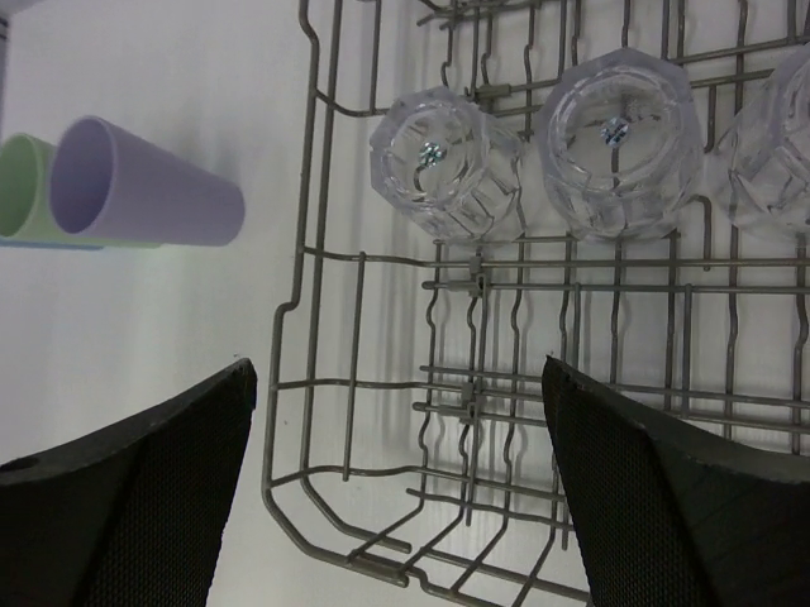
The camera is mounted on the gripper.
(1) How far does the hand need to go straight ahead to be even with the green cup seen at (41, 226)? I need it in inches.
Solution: 8.6 inches
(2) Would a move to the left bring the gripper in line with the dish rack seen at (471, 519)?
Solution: nope
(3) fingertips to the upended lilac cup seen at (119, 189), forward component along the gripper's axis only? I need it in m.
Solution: 0.193 metres
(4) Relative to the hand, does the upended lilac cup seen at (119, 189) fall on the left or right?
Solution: left
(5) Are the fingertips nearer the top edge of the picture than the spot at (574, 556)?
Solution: yep
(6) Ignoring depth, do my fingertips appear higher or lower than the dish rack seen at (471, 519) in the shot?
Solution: higher
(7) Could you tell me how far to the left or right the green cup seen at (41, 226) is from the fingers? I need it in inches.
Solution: left: 11.1 inches
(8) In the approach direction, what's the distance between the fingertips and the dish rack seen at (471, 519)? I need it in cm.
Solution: 2.2 centimetres
